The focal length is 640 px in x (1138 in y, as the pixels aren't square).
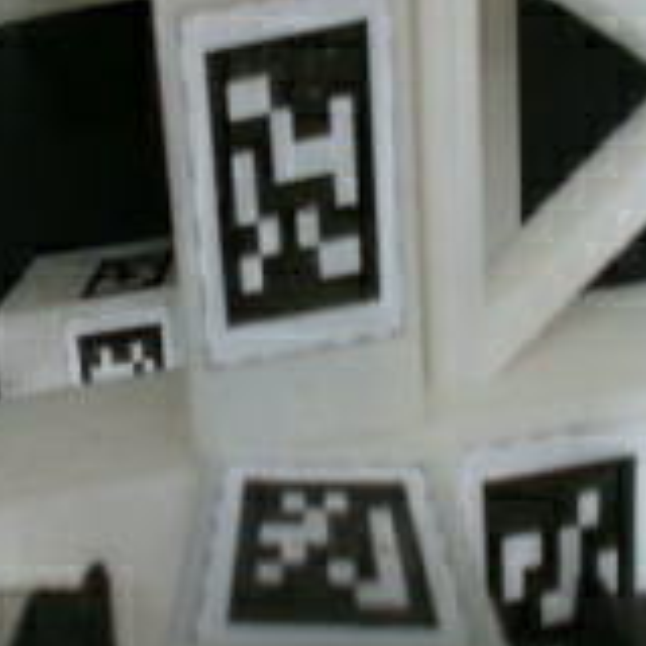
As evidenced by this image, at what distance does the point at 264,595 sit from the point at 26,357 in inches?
4.42

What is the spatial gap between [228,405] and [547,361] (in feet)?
0.150

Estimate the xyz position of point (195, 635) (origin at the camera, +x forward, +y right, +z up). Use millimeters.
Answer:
(58, -12, -16)

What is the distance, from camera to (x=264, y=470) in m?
0.081

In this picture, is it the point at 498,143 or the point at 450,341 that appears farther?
the point at 498,143

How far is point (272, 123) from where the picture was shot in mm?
79

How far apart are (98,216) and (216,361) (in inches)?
4.32

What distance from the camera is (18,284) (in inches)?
6.45

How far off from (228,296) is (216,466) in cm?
1.3

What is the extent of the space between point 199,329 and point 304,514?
20mm

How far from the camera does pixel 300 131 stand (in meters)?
0.079

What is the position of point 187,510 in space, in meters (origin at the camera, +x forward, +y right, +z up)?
(0.085, -0.018, -0.014)

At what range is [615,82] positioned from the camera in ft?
0.574

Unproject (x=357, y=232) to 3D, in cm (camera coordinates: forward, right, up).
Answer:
(8.1, 0.4, 0.7)

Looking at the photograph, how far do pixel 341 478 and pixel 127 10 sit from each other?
12.1 centimetres

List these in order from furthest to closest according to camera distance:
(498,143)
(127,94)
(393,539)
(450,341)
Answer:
1. (127,94)
2. (498,143)
3. (450,341)
4. (393,539)

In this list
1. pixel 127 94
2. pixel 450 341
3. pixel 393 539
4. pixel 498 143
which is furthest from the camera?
pixel 127 94

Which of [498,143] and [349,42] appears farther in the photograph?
[498,143]

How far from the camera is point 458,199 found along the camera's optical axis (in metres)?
0.088

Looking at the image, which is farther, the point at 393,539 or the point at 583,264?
the point at 583,264

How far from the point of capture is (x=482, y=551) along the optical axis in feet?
0.285

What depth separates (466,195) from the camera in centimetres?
8.8

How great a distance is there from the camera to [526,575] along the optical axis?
88mm
